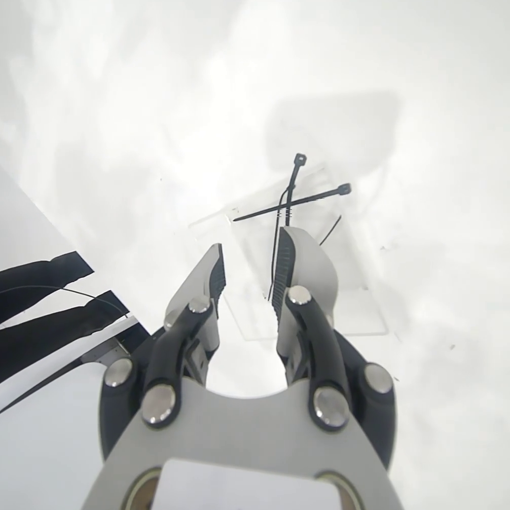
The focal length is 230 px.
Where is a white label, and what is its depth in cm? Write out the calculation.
Position in the image: (196, 495)
Endpoints: (155, 494), (338, 494)
Size in pixels = 338 - 155 = 183 px
Real size ≈ 3.5 cm
Distance from the camera = focal length × real size / size in pixels = 230 × 3.5 / 183 = 4.4 cm
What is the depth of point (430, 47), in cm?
10.2
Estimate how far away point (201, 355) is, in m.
0.080
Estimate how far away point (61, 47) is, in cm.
19.3
